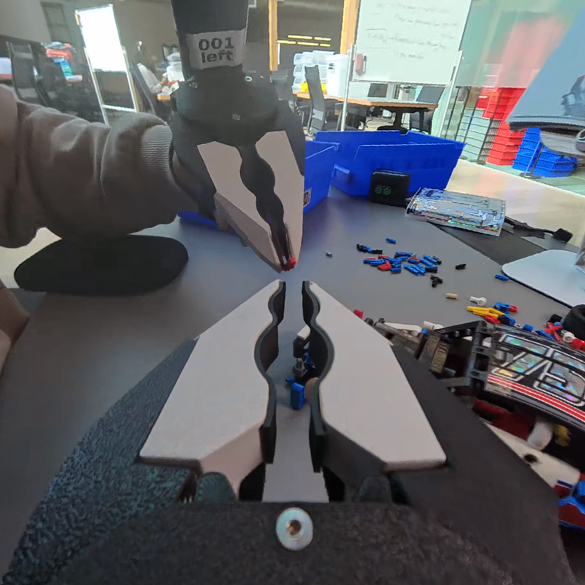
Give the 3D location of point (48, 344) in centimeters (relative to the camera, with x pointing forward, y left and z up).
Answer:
(28.1, 22.0, -4.9)

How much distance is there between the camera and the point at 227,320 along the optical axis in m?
0.105

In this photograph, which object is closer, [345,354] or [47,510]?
[47,510]

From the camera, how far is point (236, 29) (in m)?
0.212

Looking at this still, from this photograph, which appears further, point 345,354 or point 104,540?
point 345,354

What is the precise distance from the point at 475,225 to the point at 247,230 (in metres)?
0.497

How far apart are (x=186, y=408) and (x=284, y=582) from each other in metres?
0.042

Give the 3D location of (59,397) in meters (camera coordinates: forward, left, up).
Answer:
(0.233, 0.177, -0.081)

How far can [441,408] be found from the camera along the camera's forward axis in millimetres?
72

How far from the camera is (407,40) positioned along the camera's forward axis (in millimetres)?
2654

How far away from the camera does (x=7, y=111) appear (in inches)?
12.42

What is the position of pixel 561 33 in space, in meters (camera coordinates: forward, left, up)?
(3.478, -2.885, 2.746)

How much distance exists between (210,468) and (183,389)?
0.91 inches

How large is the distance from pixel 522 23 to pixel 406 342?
5513mm

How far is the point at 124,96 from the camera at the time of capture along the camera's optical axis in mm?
4813

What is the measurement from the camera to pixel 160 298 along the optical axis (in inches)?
13.72

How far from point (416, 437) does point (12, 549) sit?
0.712ft

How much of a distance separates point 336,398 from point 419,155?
2.427ft

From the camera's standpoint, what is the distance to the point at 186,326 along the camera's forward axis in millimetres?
309

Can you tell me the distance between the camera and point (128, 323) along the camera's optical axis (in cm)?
31.0
